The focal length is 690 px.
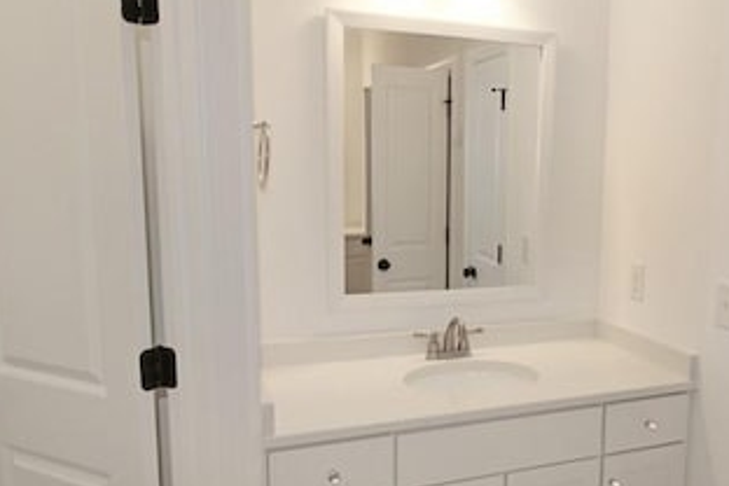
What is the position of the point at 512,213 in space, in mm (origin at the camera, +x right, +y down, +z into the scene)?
(512, -99, 2292)

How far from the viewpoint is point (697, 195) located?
183cm

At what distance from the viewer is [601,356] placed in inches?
84.0

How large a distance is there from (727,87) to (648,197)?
0.47 meters

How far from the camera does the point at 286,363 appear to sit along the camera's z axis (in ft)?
6.95

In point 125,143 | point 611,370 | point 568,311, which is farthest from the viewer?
point 568,311

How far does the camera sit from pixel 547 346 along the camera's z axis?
2273mm

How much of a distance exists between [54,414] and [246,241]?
585 millimetres

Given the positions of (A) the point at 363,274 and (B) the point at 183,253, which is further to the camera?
(A) the point at 363,274

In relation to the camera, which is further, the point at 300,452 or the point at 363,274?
the point at 363,274

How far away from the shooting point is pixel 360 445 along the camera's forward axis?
1640 mm

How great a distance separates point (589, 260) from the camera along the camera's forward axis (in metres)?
2.36

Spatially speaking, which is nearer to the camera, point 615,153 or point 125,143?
point 125,143

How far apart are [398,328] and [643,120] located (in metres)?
1.04

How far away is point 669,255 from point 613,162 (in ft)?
1.48

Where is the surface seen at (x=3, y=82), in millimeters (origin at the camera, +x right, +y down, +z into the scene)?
(-719, -326, 1601)

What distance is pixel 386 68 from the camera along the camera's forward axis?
215 centimetres

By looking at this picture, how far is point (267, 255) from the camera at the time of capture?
2113mm

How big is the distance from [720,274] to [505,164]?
0.81m

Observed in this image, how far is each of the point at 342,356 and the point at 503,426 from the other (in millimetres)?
618

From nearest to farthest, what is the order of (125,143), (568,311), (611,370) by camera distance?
1. (125,143)
2. (611,370)
3. (568,311)

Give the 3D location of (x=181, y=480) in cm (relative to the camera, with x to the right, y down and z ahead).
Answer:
(-37, 50, 154)

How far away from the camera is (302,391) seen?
1899 mm
